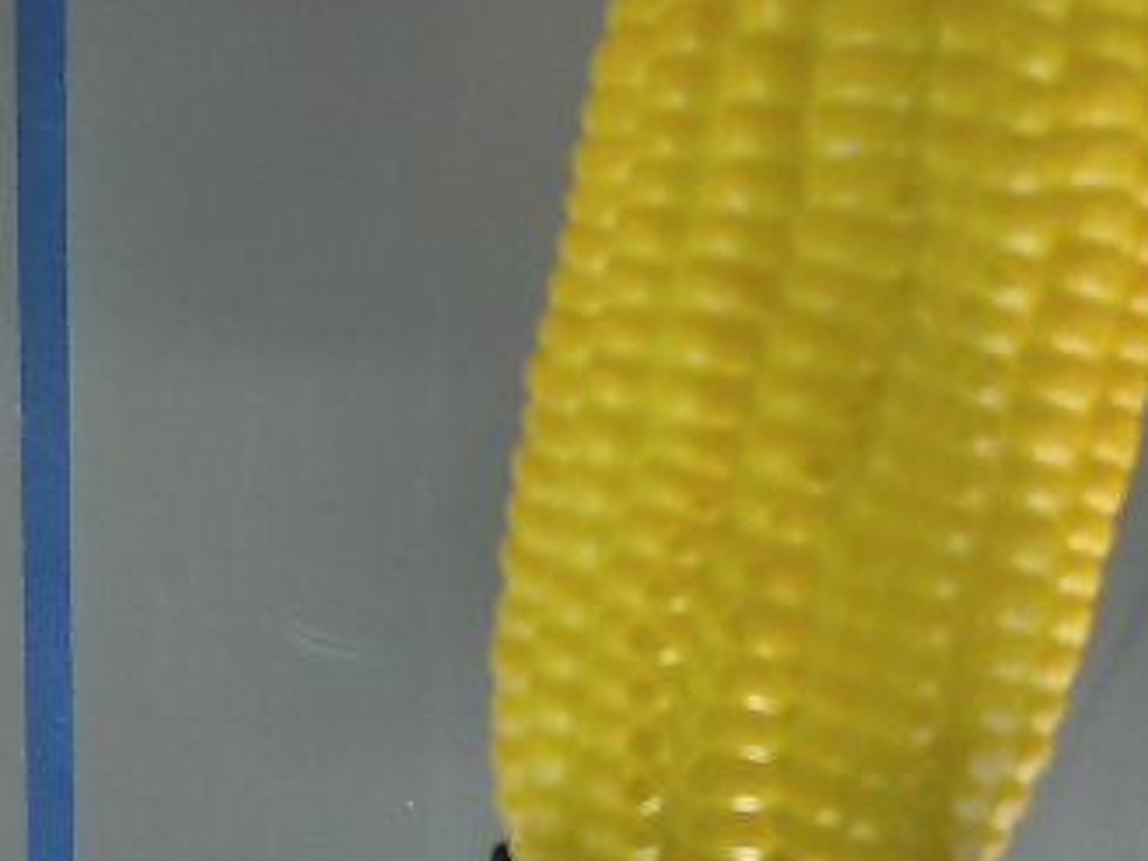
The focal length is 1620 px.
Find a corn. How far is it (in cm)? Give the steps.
Position in the image: (887, 162)
Edges: (527, 433), (1103, 554)
Size in the image = √((1103 − 527)² + (554 − 433)²) = 589 px
True size ≈ 4.8 cm
Distance = focal length × true size / size in the image = 1620 × 4.8 / 589 = 13.2 cm
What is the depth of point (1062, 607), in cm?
13.0
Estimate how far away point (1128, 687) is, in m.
0.298
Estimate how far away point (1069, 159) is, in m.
0.123
